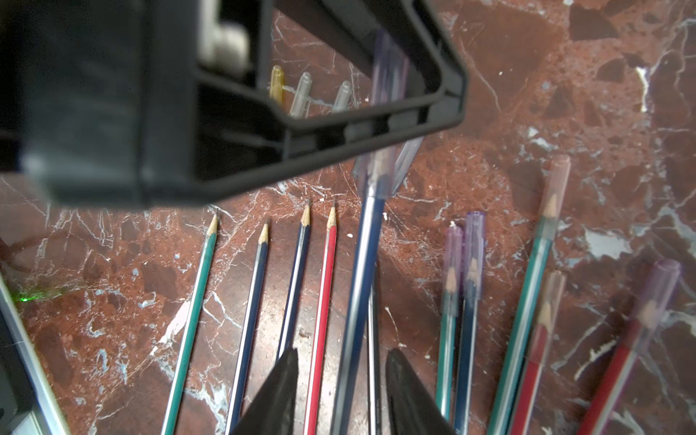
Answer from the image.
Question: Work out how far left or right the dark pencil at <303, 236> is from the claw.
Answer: 26 mm to the left, roughly.

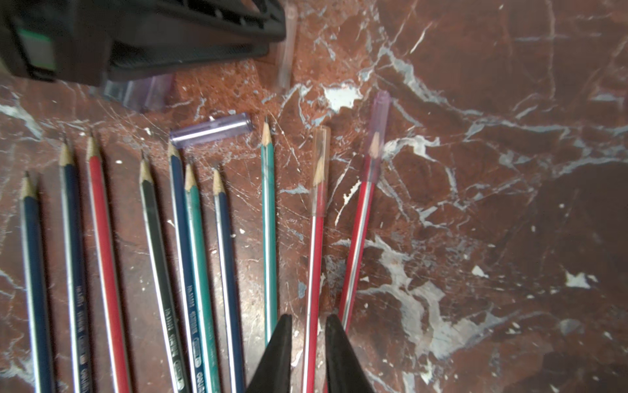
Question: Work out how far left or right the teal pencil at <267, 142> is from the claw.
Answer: 24 mm to the left, roughly.

